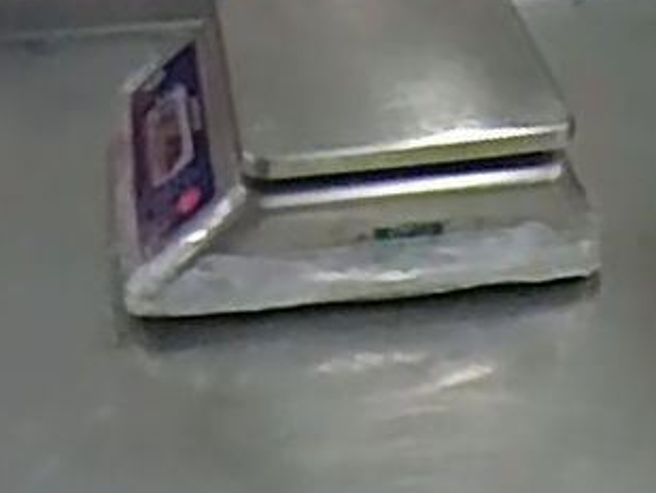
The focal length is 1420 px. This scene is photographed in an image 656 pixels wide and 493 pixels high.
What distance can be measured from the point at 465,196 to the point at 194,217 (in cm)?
15.7

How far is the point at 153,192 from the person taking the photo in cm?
85.9

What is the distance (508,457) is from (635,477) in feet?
0.221

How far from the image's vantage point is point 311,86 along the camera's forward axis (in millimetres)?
842

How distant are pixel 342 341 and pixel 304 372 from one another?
0.107 feet

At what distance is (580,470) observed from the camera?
0.730 metres

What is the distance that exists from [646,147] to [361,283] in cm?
28.8

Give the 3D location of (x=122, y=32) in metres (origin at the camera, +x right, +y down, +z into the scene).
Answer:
(-0.177, -0.184, 1.239)

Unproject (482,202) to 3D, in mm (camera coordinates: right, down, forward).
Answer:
(89, -25, 807)

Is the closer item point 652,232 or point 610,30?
point 652,232

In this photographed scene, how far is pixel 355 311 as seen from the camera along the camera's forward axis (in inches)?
33.41

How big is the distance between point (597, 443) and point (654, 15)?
0.493 m

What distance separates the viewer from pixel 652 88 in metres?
1.047

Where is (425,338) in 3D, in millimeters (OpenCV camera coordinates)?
(58, 54, 832)

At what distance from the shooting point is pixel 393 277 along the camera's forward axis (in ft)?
2.670

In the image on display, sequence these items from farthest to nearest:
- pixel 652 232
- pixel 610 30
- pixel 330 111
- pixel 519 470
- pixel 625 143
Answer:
pixel 610 30 → pixel 625 143 → pixel 652 232 → pixel 330 111 → pixel 519 470

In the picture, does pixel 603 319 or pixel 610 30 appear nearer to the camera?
pixel 603 319

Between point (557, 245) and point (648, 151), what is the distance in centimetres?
19.4

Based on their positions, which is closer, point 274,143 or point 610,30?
point 274,143

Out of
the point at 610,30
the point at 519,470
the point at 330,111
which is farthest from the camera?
the point at 610,30

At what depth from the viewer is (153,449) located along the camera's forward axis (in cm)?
76.6

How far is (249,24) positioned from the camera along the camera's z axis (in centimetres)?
89.1

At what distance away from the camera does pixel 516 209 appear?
81.3 centimetres
